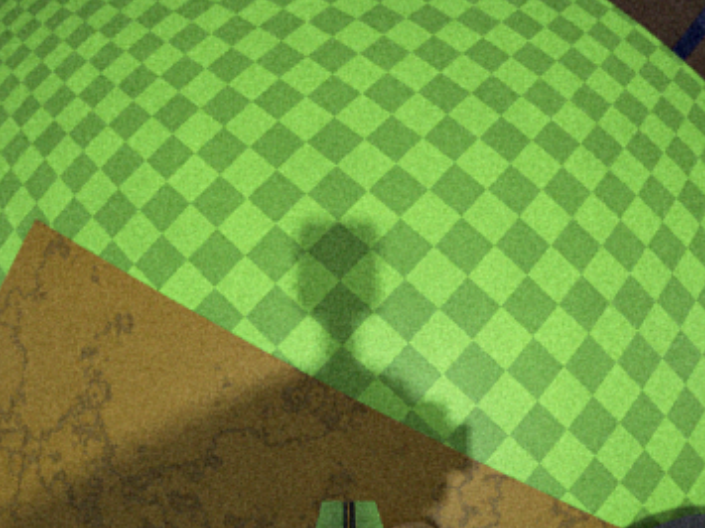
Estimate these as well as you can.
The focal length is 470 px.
### From the camera's point of view, which is nearer: the spot at pixel [664, 8] or the spot at pixel [318, 296]?
spot at pixel [318, 296]

### From the camera's point of view, which is nearer: the spot at pixel [549, 52] or the spot at pixel [20, 322]?
spot at pixel [20, 322]

### From the camera's point of view, which is nearer: the spot at pixel [203, 34] or the spot at pixel [132, 280]?
spot at pixel [132, 280]

